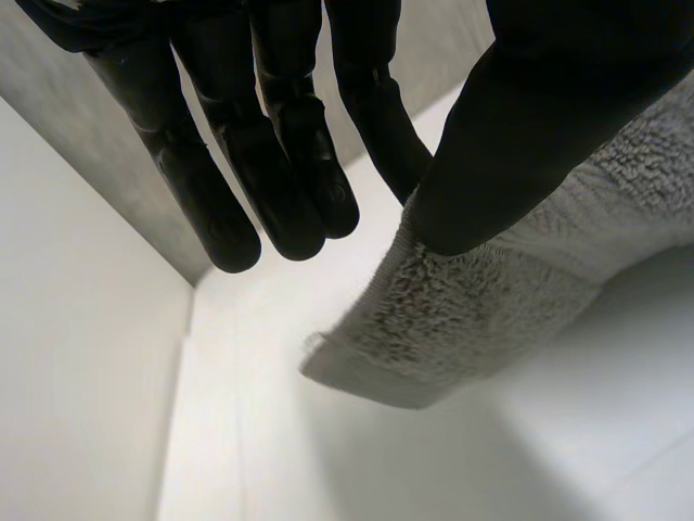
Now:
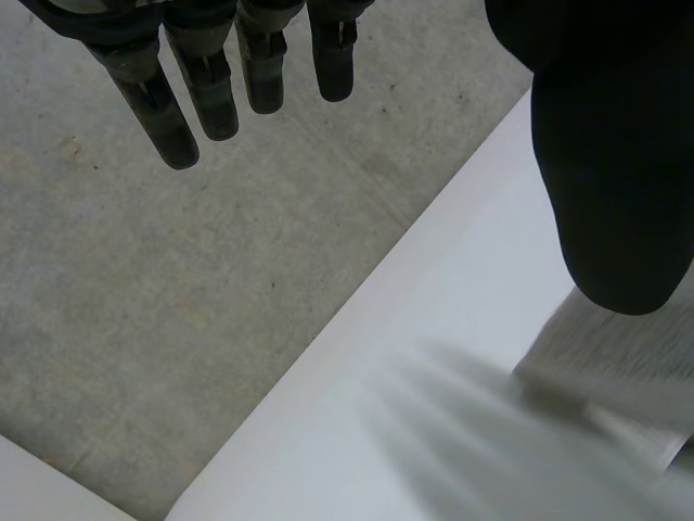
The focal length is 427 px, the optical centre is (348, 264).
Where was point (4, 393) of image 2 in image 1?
[68, 122]
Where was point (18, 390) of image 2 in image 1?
[82, 122]
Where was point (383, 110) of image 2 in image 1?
out of view
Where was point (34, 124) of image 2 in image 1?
out of view
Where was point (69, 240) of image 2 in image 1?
out of view
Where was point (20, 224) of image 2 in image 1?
out of view
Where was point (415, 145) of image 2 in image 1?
out of view
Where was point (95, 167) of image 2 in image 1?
out of view
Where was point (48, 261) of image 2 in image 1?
out of view
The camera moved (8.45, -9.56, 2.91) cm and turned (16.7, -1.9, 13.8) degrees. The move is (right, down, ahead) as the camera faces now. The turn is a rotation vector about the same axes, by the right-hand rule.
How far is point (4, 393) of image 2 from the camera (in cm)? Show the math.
In image 1: (68, 122)
Lens distortion: small
Without the rotation = (68, 122) rotated by (-16.7, 1.9, -13.8) degrees = (86, 316)
Parallax in x = 86 - 4 = 82 px
Pixels from centre = 86 - 348 = -262 px
Depth = (focal length × move right - pixels from centre × move ahead) / parallax = (427 × 8.45 - (-262) × 2.91) / 82 = (3608.15 - (-762.42)) / 82 = 4370.57 / 82 = 53.3 cm
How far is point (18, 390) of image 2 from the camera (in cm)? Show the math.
In image 1: (82, 122)
Lens distortion: small
Without the rotation = (82, 122) rotated by (-16.7, 1.9, -13.8) degrees = (99, 313)
Parallax in x = 99 - 18 = 81 px
Pixels from centre = 99 - 348 = -249 px
Depth = (focal length × move right - pixels from centre × move ahead) / parallax = (427 × 8.45 - (-249) × 2.91) / 81 = (3608.15 - (-724.59)) / 81 = 4332.74 / 81 = 53.5 cm
